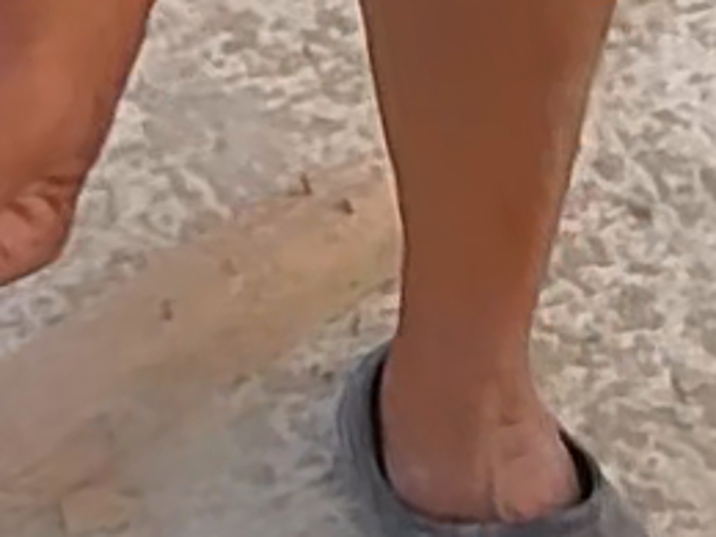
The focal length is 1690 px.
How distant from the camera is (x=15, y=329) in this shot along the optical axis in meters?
0.860

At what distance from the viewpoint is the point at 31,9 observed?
0.375 m

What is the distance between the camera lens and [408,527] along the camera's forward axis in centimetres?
71.8

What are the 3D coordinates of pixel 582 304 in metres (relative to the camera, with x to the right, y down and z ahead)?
(0.114, 0.018, 0.852)

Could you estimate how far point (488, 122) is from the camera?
0.593 metres

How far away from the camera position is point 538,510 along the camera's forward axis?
69.1 cm

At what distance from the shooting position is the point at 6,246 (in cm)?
40.2

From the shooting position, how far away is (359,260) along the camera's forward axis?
2.750 feet

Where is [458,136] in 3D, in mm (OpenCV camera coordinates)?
(36, -47, 606)

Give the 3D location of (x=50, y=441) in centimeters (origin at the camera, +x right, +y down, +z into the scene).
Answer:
(-13.5, 7.8, 77.5)

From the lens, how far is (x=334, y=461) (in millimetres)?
806

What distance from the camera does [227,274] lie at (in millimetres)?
831
